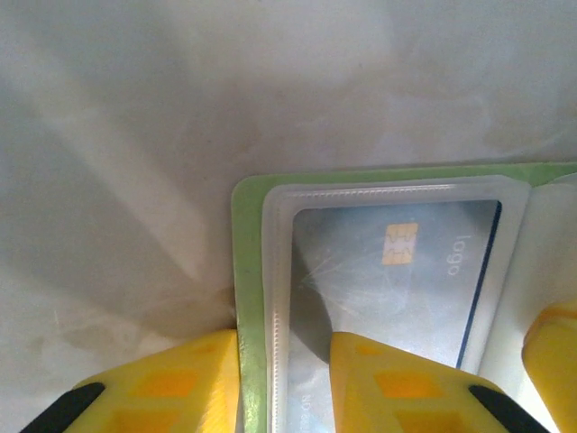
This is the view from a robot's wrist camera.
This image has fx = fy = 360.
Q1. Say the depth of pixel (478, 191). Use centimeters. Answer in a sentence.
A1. Pixel (478, 191) is at a depth of 9.0 centimeters.

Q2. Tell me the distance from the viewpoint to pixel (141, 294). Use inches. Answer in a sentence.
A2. In this image, the depth of pixel (141, 294) is roughly 3.2 inches.

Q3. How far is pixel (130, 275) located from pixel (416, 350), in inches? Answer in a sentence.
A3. The 3D distance between pixel (130, 275) and pixel (416, 350) comes to 3.3 inches.

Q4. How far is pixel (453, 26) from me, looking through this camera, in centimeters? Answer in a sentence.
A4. The camera sees pixel (453, 26) at a depth of 7.4 centimeters.

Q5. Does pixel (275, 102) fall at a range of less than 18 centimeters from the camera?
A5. Yes.

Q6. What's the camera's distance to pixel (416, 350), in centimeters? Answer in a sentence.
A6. Relative to the camera, pixel (416, 350) sits at a depth of 10.6 centimeters.

